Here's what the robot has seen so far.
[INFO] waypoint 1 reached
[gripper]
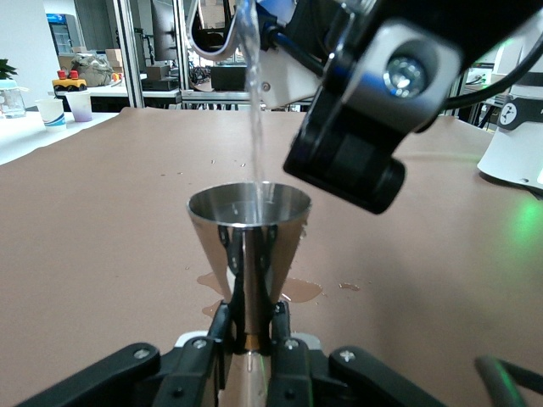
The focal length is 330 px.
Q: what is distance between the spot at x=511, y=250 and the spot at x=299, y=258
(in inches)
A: The segment joining the spot at x=511, y=250 and the spot at x=299, y=258 has a length of 10.3 inches.
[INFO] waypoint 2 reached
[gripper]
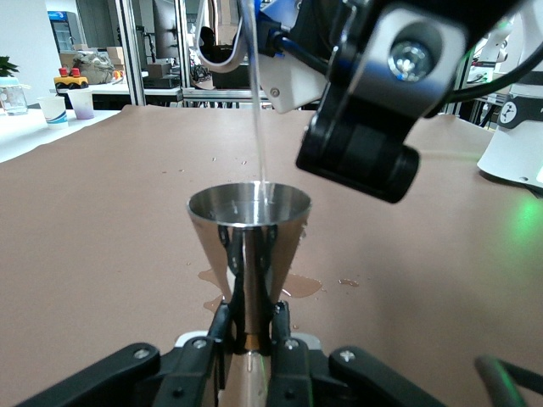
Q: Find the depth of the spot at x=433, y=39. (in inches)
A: The depth at the spot at x=433, y=39 is 4.2 inches.
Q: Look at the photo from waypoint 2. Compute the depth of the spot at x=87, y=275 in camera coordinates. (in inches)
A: The z-distance from the camera to the spot at x=87, y=275 is 13.3 inches.
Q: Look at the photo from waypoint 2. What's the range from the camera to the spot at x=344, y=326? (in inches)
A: From the lens, the spot at x=344, y=326 is about 11.1 inches away.
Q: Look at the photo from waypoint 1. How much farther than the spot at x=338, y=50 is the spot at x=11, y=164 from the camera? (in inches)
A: Relative to the camera, the spot at x=11, y=164 is deeper than the spot at x=338, y=50 by 20.7 inches.
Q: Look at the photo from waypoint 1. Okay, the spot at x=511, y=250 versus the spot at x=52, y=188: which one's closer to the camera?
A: Checking the spot at x=511, y=250 against the spot at x=52, y=188, the one with less depth is the spot at x=511, y=250.
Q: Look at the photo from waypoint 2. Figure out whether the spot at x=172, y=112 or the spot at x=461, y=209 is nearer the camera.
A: Out of the spot at x=461, y=209 and the spot at x=172, y=112, closest to the camera is the spot at x=461, y=209.
